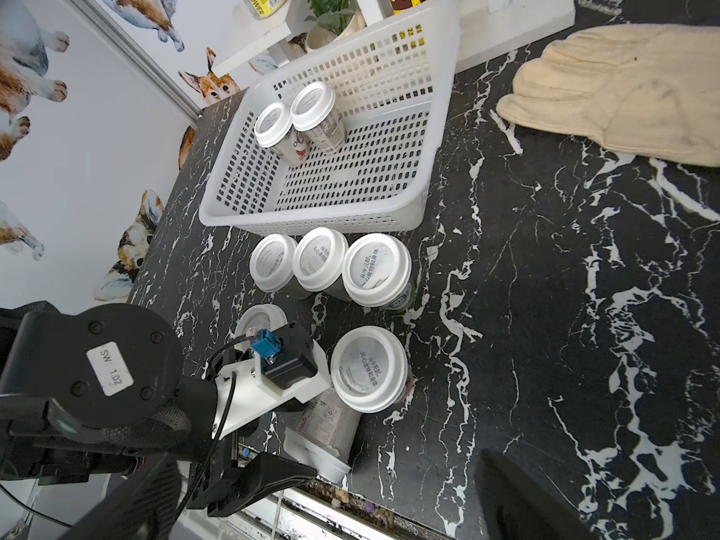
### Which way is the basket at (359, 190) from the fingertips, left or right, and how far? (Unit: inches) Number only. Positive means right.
1.6

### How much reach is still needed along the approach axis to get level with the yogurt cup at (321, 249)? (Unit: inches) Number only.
11.1

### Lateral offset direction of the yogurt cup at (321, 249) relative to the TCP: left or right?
left

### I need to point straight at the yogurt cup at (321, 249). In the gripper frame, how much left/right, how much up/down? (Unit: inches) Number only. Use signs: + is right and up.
[-0.4, -1.5]

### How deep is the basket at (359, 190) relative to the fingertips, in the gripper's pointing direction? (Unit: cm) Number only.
40.4

